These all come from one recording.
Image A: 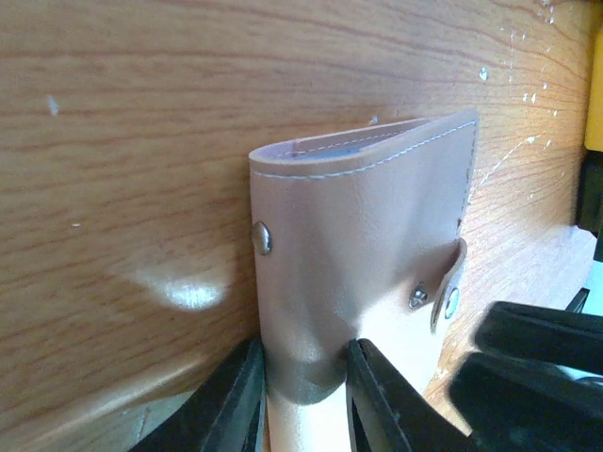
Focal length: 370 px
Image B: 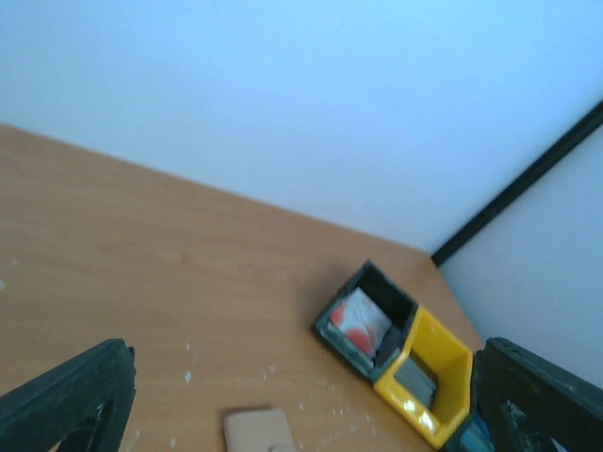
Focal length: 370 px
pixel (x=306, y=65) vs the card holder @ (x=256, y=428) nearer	the card holder @ (x=256, y=428)
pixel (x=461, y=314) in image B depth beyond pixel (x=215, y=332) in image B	391 mm
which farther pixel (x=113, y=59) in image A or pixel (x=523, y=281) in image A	pixel (x=523, y=281) in image A
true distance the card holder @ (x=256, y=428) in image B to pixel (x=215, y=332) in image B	127 mm
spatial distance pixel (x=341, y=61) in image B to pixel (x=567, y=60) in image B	454 mm
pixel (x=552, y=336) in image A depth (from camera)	80 mm
